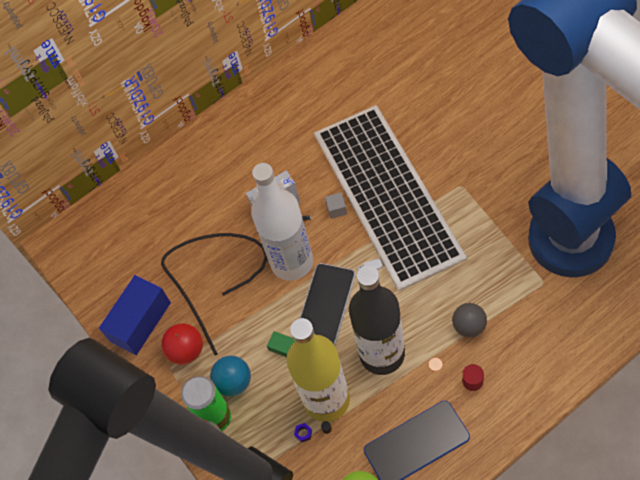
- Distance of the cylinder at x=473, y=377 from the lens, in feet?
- Roughly 5.2 feet
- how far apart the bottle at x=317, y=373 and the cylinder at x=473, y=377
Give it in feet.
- Roughly 0.9 feet
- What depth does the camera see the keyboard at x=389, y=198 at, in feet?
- Roughly 5.8 feet
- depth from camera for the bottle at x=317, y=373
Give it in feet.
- Roughly 4.7 feet
